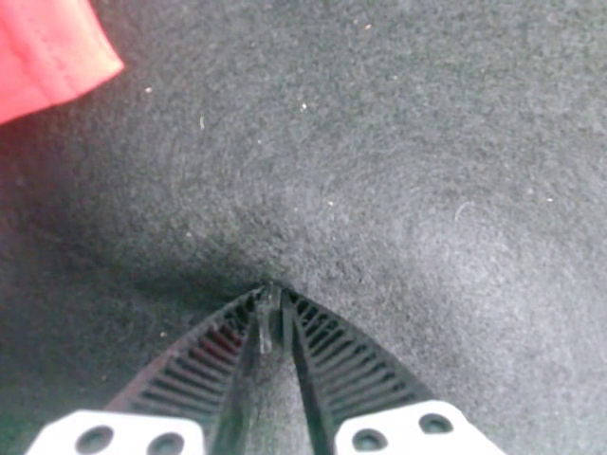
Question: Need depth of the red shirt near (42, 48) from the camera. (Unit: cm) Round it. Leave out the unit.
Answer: 10

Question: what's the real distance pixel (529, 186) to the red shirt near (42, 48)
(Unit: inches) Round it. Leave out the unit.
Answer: 5

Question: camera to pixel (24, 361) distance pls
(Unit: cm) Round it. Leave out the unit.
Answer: 12

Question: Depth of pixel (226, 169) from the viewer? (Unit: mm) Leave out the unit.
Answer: 110

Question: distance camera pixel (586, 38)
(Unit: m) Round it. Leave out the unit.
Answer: 0.11

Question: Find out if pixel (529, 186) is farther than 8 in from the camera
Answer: no

